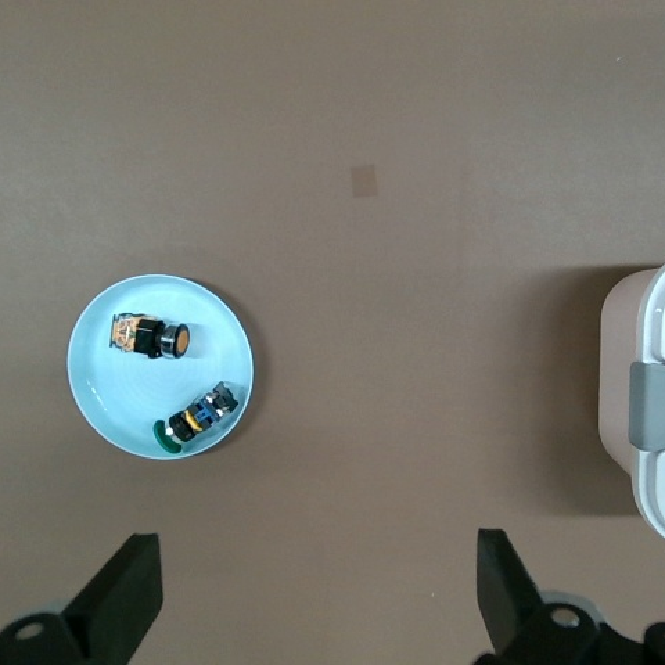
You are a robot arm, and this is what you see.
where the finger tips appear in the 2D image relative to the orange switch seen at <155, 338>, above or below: below
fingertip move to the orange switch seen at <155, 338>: left 18.2 cm, up 3.2 cm, forward 35.1 cm
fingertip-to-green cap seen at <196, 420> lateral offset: left 14.4 cm
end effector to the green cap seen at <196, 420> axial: 34.7 cm
